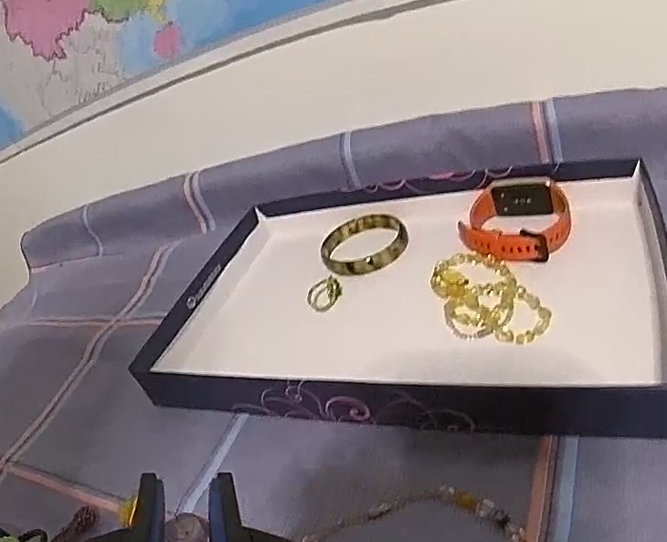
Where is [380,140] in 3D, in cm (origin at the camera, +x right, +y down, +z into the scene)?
(4.2, -10.8, 46.1)

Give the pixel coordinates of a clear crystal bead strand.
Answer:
(191, 538)

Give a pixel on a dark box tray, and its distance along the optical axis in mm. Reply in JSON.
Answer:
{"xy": [415, 401], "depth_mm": 241}

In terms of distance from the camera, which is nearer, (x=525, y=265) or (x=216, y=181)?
(x=525, y=265)

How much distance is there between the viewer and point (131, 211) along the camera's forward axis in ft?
1.93

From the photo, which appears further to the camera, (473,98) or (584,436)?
(473,98)

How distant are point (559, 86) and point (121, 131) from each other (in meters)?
0.43

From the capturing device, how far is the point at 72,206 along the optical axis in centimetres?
65.4

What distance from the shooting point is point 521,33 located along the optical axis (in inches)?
15.16

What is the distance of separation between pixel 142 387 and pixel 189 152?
0.927ft

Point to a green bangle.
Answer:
(365,246)

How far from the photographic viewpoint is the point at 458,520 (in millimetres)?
206

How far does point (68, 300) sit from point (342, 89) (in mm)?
325

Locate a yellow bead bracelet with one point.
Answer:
[488, 301]

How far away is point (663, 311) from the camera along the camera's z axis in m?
0.25

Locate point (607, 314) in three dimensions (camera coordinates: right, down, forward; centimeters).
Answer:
(14.4, 1.7, 26.7)

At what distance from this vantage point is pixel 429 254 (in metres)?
0.36

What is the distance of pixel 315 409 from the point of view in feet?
0.89

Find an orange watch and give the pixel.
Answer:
(515,223)

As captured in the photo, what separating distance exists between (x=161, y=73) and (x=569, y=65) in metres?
0.36

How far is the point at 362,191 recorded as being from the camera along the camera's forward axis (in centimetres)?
40.7
